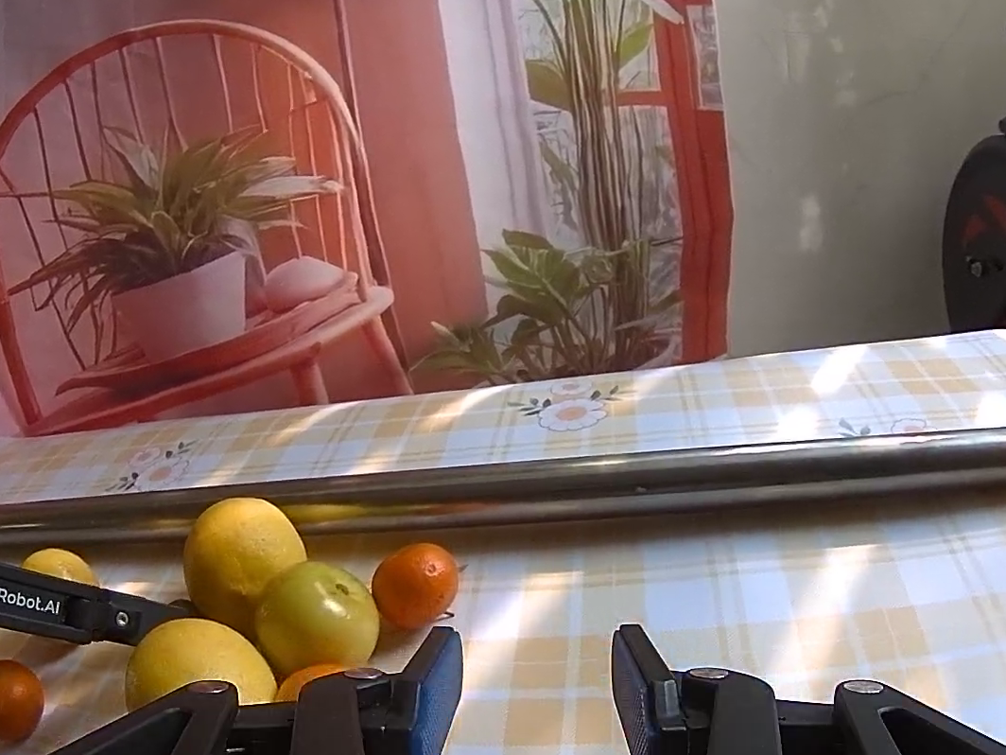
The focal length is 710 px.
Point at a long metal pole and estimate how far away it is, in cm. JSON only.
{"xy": [766, 474], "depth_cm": 29.0}
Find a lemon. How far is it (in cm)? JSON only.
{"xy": [178, 653], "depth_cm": 20.9}
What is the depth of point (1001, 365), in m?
0.381
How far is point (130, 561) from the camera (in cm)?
34.0
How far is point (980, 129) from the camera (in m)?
1.058
